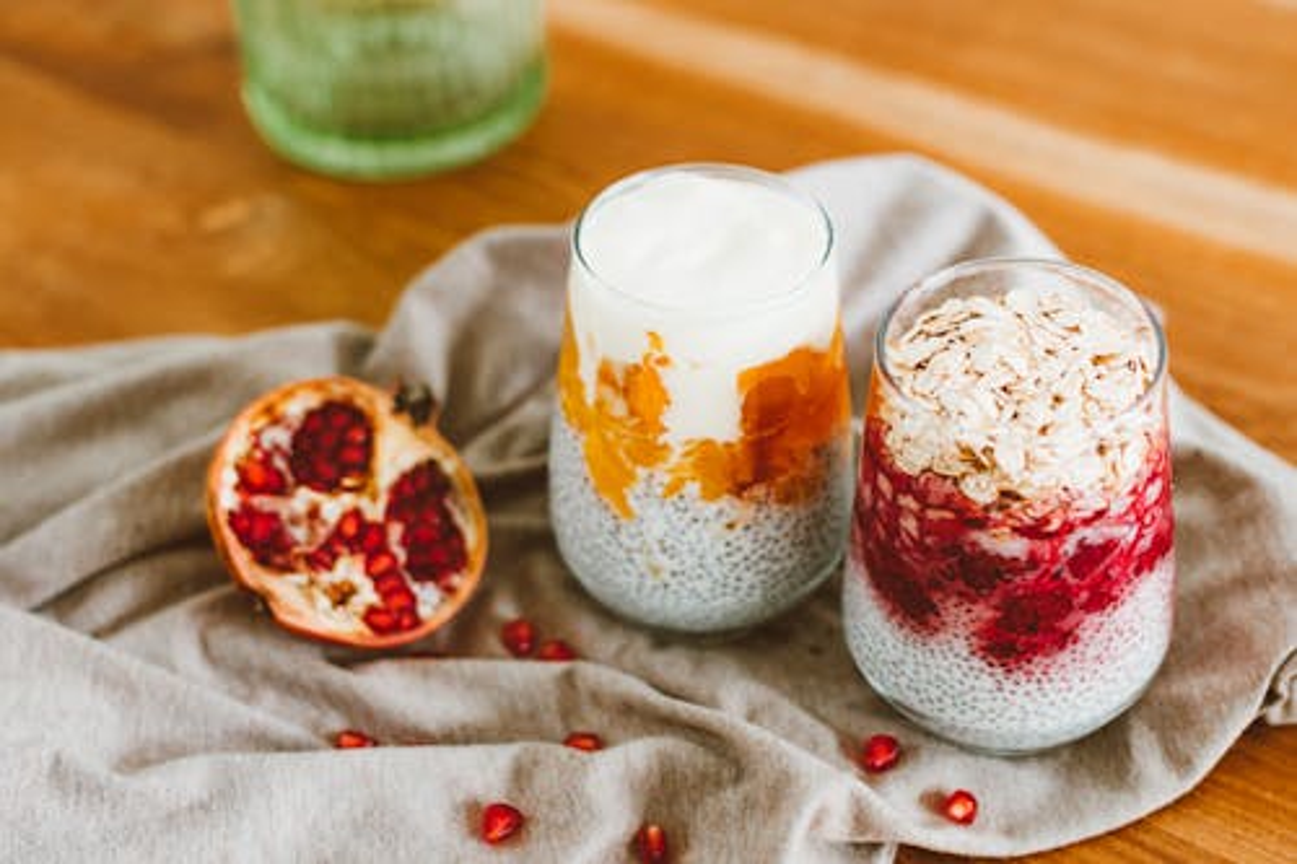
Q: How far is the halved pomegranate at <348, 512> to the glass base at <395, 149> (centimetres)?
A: 18 centimetres.
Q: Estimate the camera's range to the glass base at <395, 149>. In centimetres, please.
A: 78 centimetres.
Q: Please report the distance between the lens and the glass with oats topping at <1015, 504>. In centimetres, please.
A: 54 centimetres.
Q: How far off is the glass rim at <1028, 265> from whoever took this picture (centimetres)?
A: 59 centimetres.
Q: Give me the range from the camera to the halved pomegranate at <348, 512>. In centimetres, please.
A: 64 centimetres.
